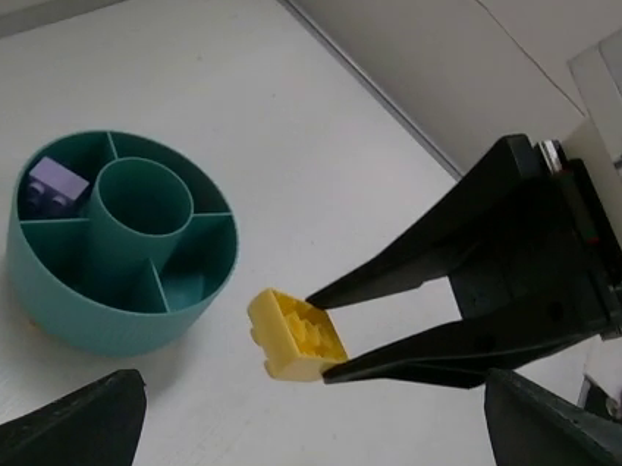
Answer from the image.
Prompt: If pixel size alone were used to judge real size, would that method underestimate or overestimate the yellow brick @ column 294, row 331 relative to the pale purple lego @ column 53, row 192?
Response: overestimate

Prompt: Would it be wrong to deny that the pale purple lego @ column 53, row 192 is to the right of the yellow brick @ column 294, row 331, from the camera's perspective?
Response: no

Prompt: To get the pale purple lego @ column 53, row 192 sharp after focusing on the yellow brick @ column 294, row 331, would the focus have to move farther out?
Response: yes

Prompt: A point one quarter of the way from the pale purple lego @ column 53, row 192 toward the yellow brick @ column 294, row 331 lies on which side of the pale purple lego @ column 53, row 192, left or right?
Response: right

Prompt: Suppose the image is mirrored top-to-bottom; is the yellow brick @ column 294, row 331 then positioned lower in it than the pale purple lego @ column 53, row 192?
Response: no

